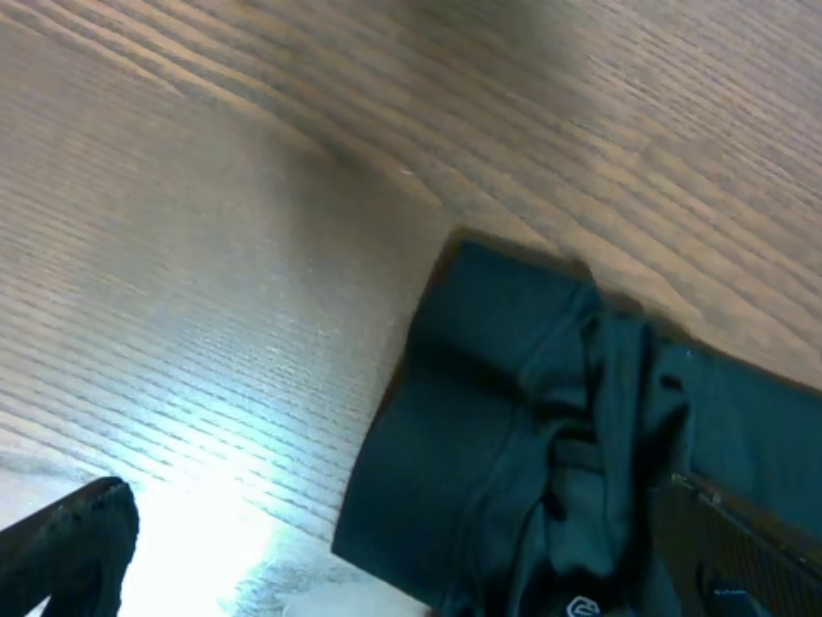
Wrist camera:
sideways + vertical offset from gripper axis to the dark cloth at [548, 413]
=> It's 3.1 inches right and 4.0 inches down in the gripper's frame.
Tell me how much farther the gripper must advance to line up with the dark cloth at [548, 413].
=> Something like 6.3 inches.
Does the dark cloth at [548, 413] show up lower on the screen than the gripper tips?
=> No.
